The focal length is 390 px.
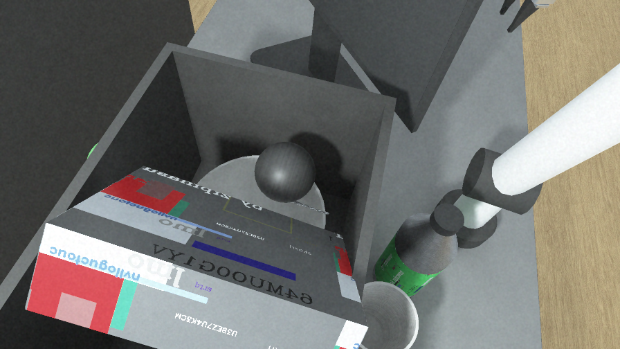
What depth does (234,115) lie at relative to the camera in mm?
495

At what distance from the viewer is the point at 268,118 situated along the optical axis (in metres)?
0.484

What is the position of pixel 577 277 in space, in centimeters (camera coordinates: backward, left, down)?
(-150.6, -102.9, 39.5)

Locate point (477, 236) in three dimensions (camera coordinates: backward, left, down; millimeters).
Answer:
(-549, -235, 87)

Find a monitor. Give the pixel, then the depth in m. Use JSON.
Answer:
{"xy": [381, 46], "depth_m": 0.481}

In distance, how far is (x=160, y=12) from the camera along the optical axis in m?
1.186

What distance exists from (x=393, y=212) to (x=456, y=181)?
12.8 centimetres

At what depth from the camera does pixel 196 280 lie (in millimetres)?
240

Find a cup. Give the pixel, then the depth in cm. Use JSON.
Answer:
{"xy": [388, 317], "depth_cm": 47.7}

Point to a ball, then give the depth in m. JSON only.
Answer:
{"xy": [285, 172], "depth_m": 0.396}

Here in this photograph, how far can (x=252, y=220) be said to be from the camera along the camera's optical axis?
1.137 feet

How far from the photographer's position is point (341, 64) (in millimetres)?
747

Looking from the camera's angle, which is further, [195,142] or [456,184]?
[456,184]

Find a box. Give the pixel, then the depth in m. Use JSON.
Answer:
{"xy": [195, 271], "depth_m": 0.239}

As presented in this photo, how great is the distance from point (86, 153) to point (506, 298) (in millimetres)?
998

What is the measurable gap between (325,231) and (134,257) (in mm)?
197

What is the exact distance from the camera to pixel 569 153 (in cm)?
34.2

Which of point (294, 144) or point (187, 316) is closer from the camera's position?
point (187, 316)

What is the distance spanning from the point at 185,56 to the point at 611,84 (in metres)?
0.388

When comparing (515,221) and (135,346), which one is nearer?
(135,346)

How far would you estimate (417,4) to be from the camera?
0.399 metres
